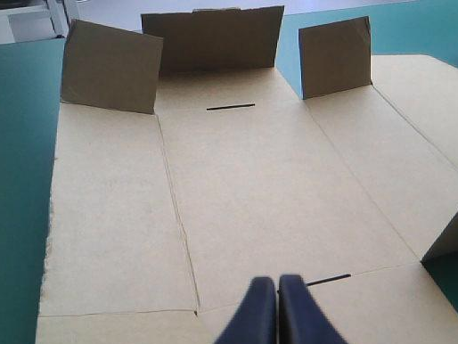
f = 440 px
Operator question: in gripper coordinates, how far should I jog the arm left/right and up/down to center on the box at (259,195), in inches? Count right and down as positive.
-0.5, 3.1

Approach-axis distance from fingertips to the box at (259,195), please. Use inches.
11.3

